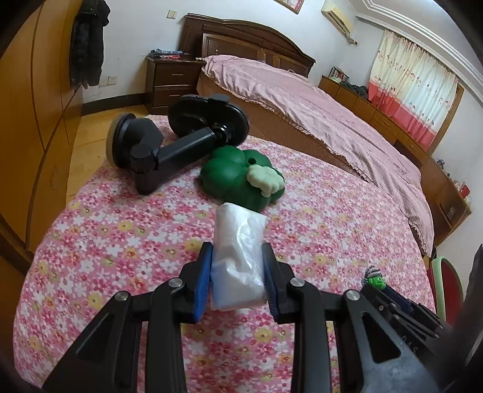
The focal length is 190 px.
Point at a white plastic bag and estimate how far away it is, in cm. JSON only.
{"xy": [238, 223], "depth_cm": 11.3}
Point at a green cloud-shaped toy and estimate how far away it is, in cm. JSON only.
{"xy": [238, 178], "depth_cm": 17.5}
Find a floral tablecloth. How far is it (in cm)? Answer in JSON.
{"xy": [115, 229], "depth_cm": 12.7}
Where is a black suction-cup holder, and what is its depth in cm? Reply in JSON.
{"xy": [170, 147], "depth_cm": 16.1}
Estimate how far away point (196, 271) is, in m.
0.084
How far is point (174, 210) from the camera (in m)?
0.160
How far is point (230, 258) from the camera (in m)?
0.097
